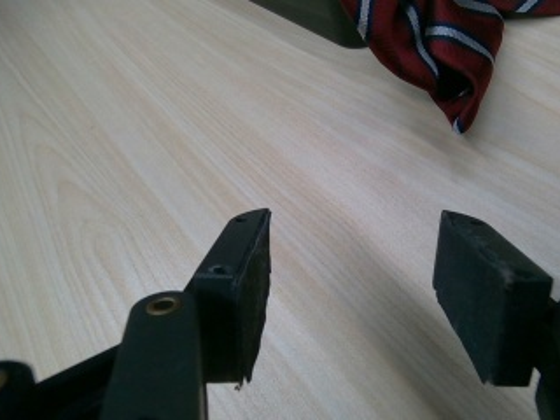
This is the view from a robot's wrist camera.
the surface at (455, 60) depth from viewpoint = 13 cm
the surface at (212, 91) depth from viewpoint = 22 cm
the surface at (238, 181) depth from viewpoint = 18 cm
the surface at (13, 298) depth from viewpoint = 20 cm
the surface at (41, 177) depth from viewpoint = 23 cm
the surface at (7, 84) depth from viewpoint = 30 cm
